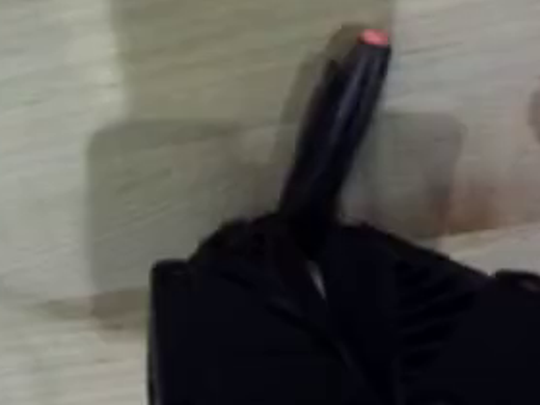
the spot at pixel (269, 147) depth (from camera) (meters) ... 0.20
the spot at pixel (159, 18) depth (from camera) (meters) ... 0.18
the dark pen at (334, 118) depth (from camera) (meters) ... 0.21
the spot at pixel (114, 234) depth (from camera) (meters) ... 0.20
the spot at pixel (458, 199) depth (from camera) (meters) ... 0.22
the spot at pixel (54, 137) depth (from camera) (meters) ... 0.18
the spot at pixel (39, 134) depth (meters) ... 0.18
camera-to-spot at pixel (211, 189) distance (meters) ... 0.20
